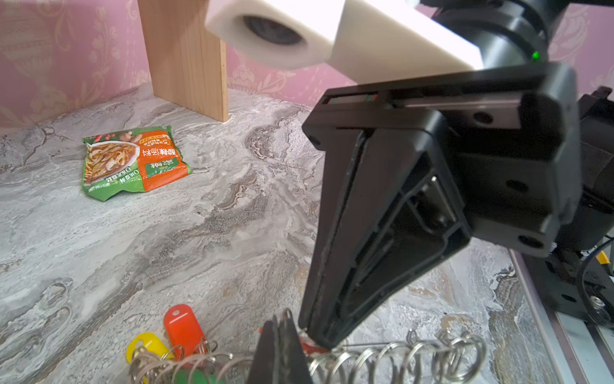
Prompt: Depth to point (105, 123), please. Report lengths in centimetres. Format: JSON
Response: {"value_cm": 44.0}

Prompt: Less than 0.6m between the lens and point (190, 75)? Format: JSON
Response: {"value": true}

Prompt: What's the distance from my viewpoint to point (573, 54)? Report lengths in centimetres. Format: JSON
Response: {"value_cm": 50.8}

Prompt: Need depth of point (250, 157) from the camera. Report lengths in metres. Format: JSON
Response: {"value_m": 0.416}

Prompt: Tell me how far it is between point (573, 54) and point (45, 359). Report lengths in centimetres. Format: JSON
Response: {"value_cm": 78.9}

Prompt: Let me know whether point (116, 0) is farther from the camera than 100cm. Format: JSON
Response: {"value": false}

